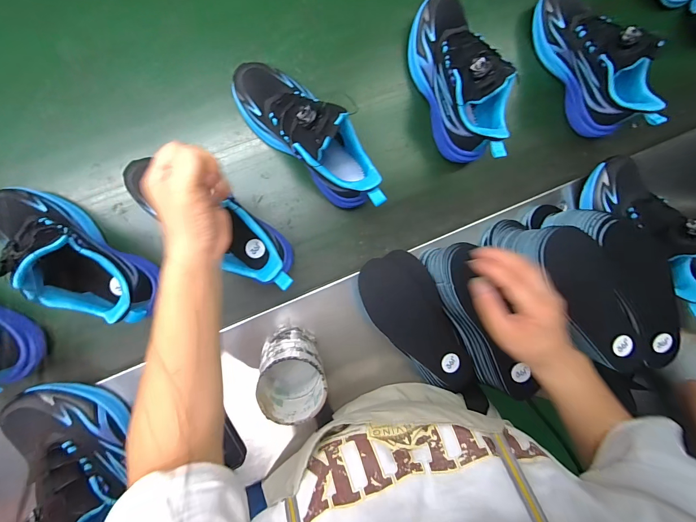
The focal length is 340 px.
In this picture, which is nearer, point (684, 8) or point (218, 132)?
point (218, 132)

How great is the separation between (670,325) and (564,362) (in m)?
0.282

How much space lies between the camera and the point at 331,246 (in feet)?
1.729

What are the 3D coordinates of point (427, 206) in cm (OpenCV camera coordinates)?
(13.2, -9.0, 55.3)

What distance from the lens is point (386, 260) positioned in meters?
0.465

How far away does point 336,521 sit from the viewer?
225 mm

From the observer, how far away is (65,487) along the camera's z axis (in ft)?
1.202

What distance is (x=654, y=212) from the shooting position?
49.4 centimetres

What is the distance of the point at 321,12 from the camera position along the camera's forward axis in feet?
1.630

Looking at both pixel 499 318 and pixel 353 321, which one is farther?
pixel 353 321

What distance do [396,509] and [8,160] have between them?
2.007 ft

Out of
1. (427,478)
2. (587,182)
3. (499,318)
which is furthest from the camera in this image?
(587,182)

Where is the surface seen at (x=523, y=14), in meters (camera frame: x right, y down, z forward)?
(0.288, -0.403, 0.551)

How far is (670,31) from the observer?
1.975 ft

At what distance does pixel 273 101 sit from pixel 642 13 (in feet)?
2.282

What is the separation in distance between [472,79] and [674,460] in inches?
16.93

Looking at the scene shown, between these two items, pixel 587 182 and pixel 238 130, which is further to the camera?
pixel 587 182

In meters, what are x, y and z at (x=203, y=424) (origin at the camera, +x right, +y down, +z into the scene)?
(-0.125, 0.141, 0.290)

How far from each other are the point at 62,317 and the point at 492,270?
568mm

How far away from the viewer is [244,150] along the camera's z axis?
492mm

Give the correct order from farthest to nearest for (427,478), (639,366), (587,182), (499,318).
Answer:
(587,182), (639,366), (499,318), (427,478)

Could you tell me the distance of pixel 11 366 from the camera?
415 millimetres

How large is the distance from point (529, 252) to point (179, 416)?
0.423 metres
